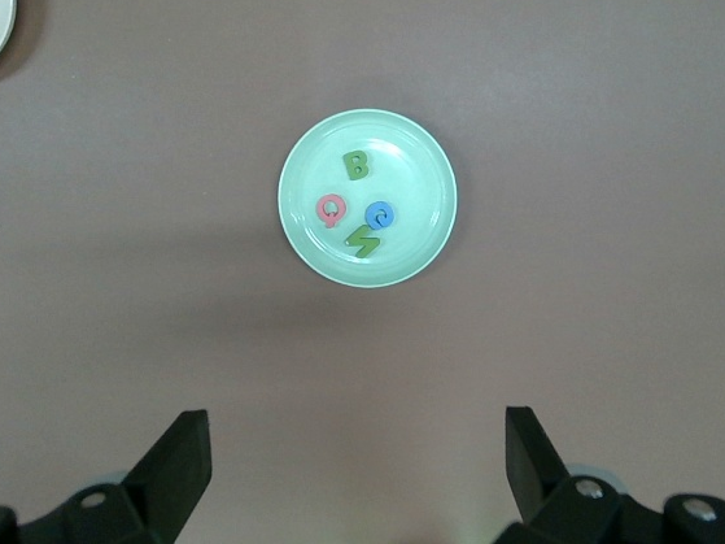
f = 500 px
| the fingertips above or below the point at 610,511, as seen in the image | Above. |
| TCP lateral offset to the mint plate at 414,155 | 4.1 centimetres to the right. |
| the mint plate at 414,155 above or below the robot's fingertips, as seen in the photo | Above. |
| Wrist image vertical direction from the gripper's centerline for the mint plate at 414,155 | Up. |
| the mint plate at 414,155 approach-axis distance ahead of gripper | 41.8 centimetres. |
